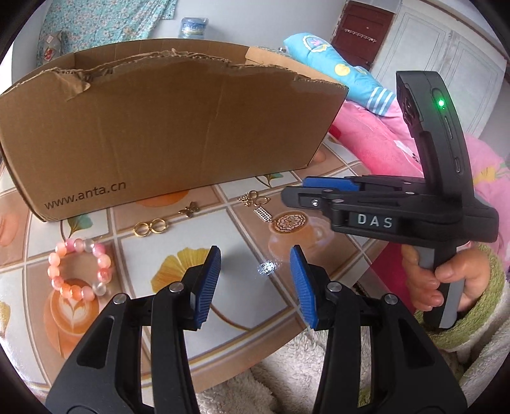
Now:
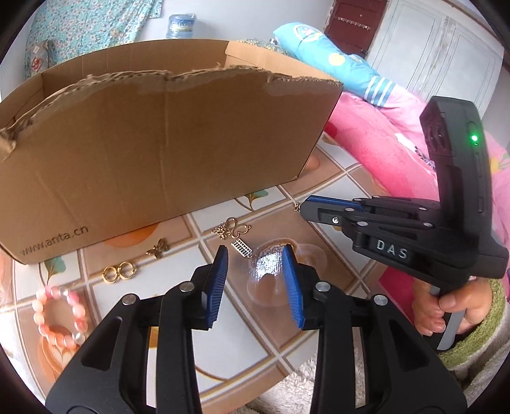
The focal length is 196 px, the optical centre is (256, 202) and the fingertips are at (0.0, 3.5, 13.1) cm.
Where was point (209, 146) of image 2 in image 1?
[246, 124]
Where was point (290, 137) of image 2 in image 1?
[305, 127]
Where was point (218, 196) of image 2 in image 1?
[244, 171]
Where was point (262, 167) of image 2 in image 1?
[281, 150]
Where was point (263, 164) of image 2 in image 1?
[282, 148]
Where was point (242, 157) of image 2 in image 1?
[268, 138]
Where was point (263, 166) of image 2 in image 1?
[282, 149]
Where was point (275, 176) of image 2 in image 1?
[290, 161]
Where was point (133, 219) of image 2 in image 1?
[169, 182]
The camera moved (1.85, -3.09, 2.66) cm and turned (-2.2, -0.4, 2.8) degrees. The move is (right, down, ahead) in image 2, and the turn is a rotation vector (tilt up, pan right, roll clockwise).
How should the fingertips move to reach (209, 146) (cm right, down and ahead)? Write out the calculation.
In image 1: (246, 124)
Lens distortion: small
Corrected for the turn = (246, 124) rotated by (2.2, 0.4, -2.8) degrees = (243, 116)
Parallax in x = 243 - 209 = 34 px
Pixels from centre = 243 - 256 = -13 px
Depth = (focal length · move right - pixels from centre · move ahead) / parallax = (196 · 1.85 - (-13) · 2.66) / 34 = (362.6 - (-34.58)) / 34 = 397.18 / 34 = 11.7 cm
Right of the camera ≈ -2.9 cm
Down from the camera ≈ -3.5 cm
Offset = (right, down, depth) - fingertips = (-2.9, -3.5, 11.7) - (0.0, 3.5, 13.1) = (-2.9, -7.0, -1.4) cm
Would closing now pinch that exact spot? no
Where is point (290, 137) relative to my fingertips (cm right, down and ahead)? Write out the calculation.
In image 1: (305, 127)
Lens distortion: too large to triangulate
Estimated depth ≈ 14.8 cm
Right of the camera ≈ 2.7 cm
Down from the camera ≈ -5.2 cm
Offset = (right, down, depth) - fingertips = (2.7, -5.2, 14.8) - (0.0, 3.5, 13.1) = (2.7, -8.7, 1.7) cm
Would closing now pinch that exact spot? no
